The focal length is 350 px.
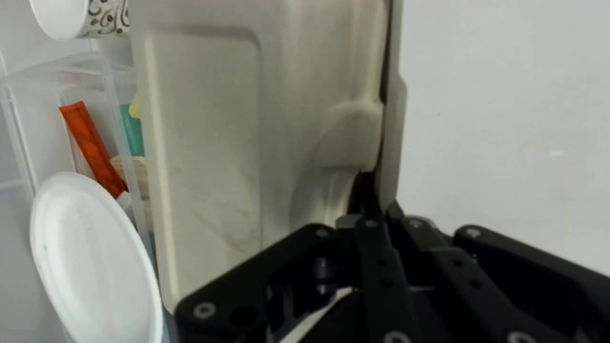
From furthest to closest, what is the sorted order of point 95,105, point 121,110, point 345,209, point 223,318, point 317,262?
1. point 95,105
2. point 121,110
3. point 345,209
4. point 317,262
5. point 223,318

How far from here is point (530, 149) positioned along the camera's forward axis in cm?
25.6

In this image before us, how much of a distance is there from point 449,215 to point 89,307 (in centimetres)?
45.6

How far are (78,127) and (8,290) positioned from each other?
0.395 metres

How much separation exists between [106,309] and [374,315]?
0.475 metres

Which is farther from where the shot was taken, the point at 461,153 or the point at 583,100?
the point at 461,153

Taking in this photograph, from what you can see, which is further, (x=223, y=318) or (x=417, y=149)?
(x=417, y=149)

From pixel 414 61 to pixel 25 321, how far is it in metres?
0.752

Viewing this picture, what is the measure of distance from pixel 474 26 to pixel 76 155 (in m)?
0.502

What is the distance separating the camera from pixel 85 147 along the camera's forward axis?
436 mm

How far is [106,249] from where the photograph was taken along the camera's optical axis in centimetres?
40.8

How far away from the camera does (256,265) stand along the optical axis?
0.102 m

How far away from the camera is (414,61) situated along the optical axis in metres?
0.282

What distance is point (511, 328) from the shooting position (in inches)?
2.81

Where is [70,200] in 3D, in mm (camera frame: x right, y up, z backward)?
(-279, -32, -411)

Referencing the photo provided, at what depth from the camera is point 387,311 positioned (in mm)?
76

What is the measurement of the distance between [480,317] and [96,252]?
1.496 ft

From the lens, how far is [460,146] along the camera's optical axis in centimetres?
27.9

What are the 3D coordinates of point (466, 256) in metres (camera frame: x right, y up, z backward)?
(0.046, -0.024, -0.100)

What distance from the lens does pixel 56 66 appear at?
0.458m

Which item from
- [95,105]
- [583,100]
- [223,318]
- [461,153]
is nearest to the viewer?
[223,318]

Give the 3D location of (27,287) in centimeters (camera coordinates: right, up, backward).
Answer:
(-47.7, -19.6, -59.7)

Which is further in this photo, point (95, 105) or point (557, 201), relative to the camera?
point (95, 105)
